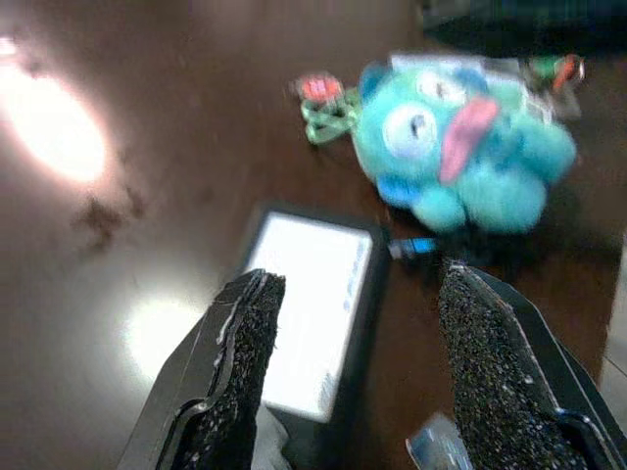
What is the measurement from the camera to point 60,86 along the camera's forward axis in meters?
0.264

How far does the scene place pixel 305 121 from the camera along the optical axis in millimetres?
227

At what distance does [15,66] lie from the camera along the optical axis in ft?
0.935

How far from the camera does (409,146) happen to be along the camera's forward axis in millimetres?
176

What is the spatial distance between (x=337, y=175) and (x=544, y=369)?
0.499ft

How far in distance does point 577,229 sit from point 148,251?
20.6 cm

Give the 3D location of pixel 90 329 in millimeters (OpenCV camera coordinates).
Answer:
(-97, 41, 170)

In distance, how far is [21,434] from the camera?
0.149 meters

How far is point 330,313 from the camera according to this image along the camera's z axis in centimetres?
16.8

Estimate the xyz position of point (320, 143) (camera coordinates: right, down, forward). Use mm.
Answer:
(1, -49, 218)

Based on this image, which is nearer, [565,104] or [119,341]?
[119,341]

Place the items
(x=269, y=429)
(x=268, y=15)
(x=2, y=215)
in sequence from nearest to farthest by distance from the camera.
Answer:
(x=269, y=429) < (x=2, y=215) < (x=268, y=15)

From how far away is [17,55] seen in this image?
0.294 metres

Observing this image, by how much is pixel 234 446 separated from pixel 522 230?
14.9 centimetres

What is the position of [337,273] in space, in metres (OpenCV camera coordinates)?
(0.008, 0.017, 0.178)

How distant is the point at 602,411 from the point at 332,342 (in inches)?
4.20

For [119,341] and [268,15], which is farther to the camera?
[268,15]

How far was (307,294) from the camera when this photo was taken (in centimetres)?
17.3

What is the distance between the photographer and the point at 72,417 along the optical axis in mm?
151

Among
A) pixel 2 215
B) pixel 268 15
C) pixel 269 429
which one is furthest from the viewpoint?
pixel 268 15

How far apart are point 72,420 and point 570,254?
0.732 feet

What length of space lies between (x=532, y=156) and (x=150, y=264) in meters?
0.174
